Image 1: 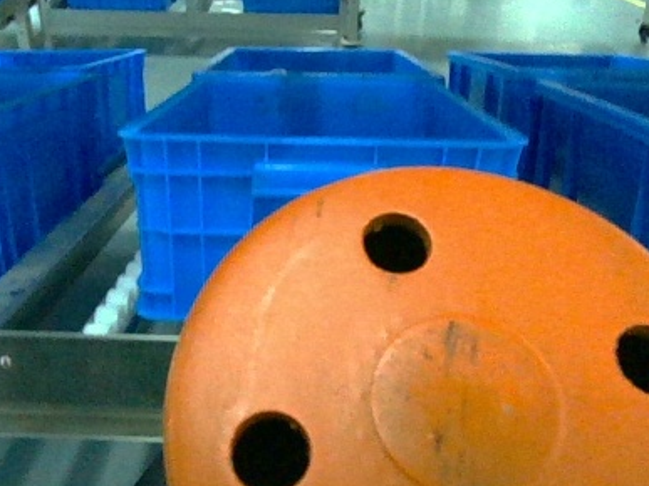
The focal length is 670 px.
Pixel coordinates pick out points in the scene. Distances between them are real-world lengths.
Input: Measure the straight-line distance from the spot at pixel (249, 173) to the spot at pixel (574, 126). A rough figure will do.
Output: About 46cm.
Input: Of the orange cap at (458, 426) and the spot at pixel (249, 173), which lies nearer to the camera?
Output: The orange cap at (458, 426).
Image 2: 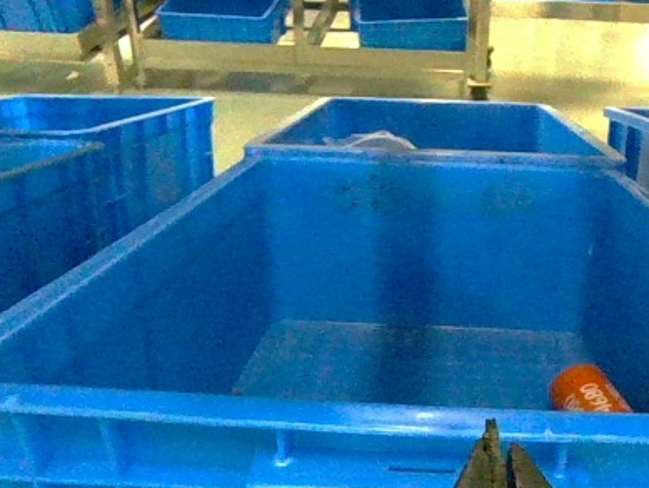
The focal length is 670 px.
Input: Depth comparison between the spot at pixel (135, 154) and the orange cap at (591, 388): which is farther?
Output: The spot at pixel (135, 154).
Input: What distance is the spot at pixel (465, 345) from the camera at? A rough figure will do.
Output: About 59cm.
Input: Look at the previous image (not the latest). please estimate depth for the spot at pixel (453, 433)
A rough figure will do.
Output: About 7cm.
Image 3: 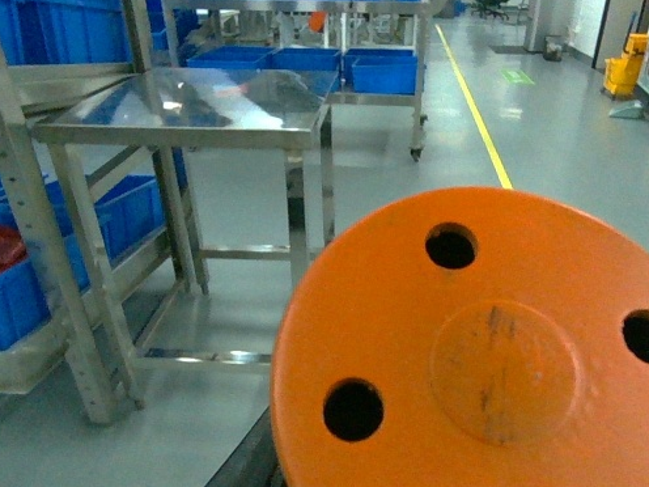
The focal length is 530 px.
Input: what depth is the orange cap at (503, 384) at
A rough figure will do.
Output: About 7cm.
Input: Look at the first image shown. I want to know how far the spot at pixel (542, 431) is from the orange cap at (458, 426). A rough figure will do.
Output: About 1cm.
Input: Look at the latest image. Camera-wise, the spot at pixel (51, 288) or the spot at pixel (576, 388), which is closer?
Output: The spot at pixel (576, 388).
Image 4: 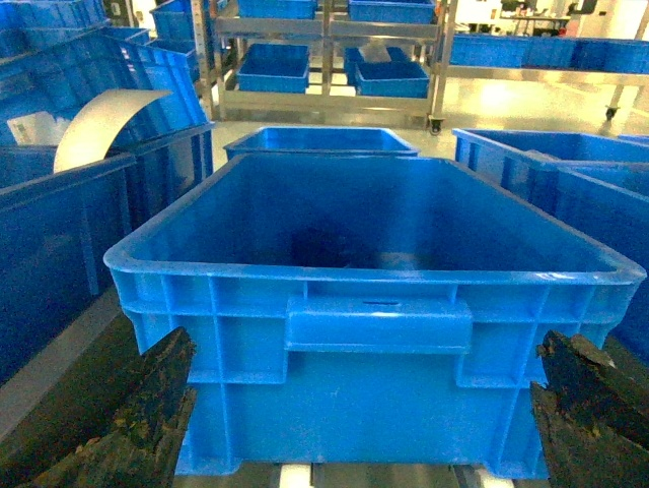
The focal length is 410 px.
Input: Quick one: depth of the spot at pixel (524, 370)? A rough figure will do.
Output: About 25cm.
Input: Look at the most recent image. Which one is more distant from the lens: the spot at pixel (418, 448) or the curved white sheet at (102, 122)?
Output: The curved white sheet at (102, 122).
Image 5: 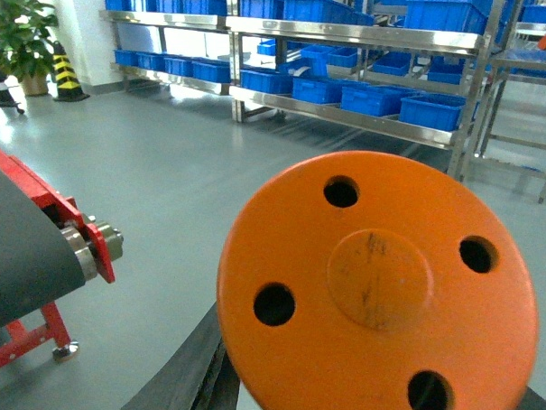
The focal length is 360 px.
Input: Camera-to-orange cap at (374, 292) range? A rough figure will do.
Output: About 8cm.
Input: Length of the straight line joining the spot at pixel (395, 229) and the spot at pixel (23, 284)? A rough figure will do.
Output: About 52cm.
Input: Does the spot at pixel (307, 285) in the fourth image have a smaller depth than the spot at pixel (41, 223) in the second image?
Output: Yes.
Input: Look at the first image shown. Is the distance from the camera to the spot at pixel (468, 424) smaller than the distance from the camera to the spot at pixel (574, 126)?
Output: Yes.
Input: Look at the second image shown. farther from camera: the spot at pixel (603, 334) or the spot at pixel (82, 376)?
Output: The spot at pixel (603, 334).
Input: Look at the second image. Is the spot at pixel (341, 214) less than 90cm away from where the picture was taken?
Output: Yes.
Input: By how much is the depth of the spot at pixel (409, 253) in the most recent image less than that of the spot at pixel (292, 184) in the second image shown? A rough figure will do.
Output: 52cm.
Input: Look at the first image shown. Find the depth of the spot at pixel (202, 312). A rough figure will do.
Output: About 8cm.
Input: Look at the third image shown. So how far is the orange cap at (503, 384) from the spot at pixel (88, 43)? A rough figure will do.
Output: About 157cm.
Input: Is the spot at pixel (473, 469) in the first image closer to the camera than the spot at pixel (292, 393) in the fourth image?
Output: Yes.
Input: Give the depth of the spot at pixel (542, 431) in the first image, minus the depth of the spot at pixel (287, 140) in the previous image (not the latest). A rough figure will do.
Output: -95cm.
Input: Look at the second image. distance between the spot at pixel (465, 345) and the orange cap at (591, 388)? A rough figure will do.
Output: About 16cm.
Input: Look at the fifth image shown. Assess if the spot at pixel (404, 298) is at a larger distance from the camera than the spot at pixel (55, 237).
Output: No.
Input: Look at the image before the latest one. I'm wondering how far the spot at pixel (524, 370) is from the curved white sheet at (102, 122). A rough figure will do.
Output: About 57cm.
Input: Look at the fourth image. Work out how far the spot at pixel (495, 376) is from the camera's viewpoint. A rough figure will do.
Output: About 26cm.
